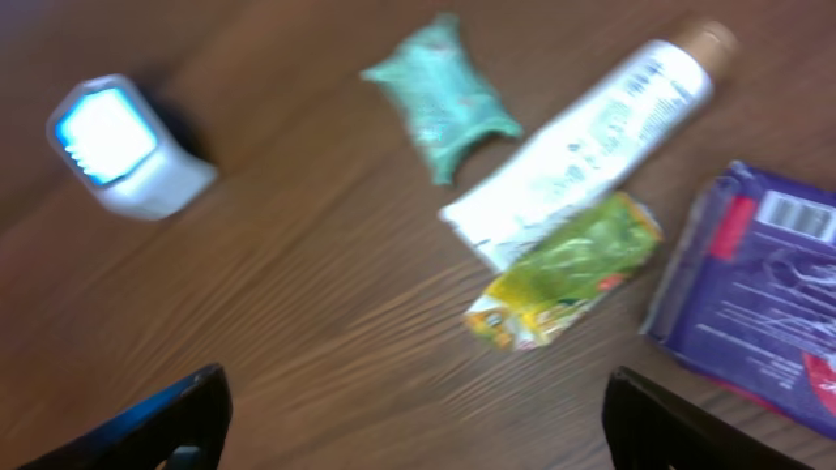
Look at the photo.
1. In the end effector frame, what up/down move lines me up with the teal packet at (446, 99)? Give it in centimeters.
2.7 centimeters up
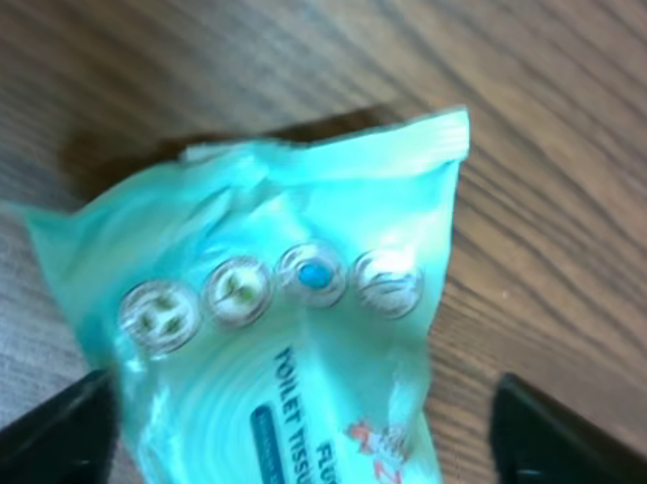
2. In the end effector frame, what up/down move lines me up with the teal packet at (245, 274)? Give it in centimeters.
2.3 centimeters up
